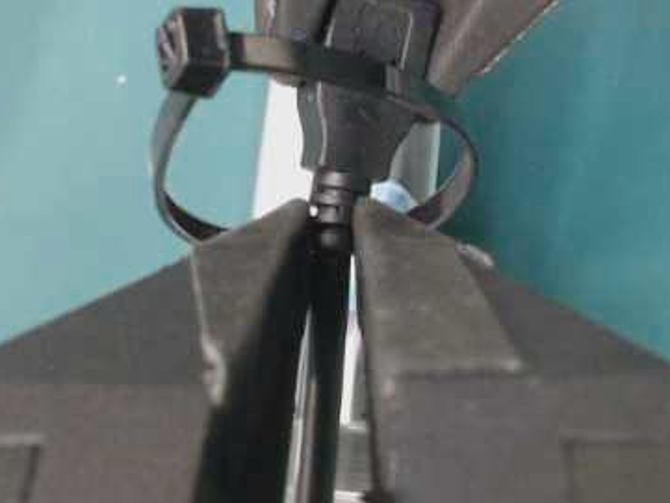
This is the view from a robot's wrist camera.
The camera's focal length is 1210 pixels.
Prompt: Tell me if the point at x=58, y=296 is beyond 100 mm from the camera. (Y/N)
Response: Y

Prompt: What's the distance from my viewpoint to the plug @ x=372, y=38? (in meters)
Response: From where the picture was taken, the plug @ x=372, y=38 is about 0.159 m away.

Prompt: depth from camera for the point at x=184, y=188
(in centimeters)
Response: Seen from the camera, the point at x=184, y=188 lies at a depth of 21.7 cm.

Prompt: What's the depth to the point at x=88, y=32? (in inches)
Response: The camera is separated from the point at x=88, y=32 by 8.8 in.

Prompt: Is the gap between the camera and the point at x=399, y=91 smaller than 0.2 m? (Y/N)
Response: Y

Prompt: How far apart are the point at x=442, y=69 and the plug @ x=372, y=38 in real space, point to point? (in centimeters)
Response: The distance of the point at x=442, y=69 from the plug @ x=372, y=38 is about 1.1 cm.

